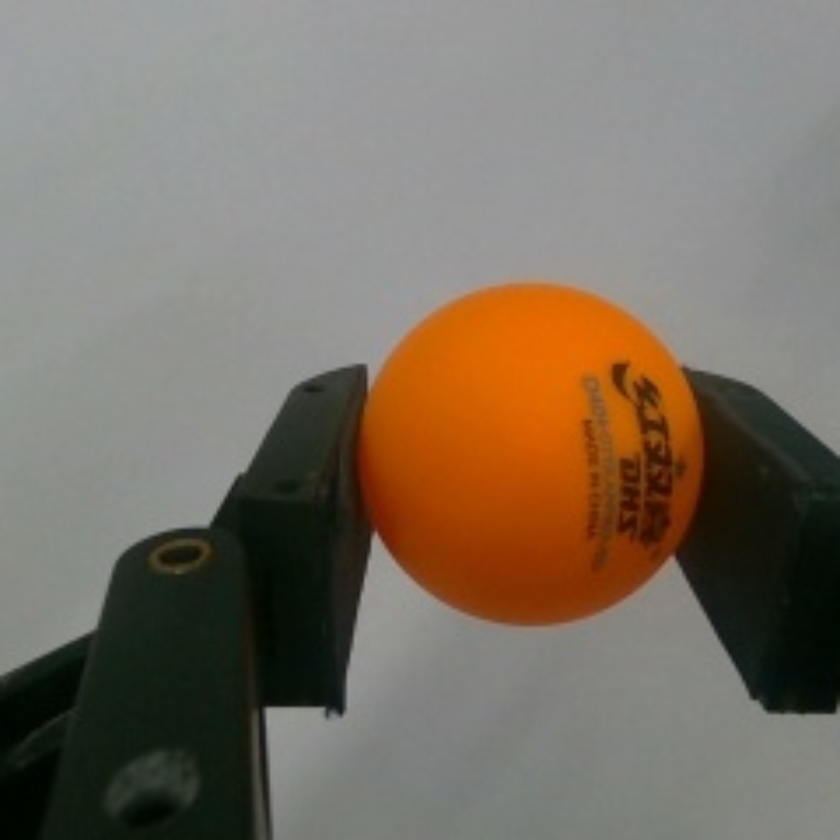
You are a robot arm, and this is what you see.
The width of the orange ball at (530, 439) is 41 millimetres.
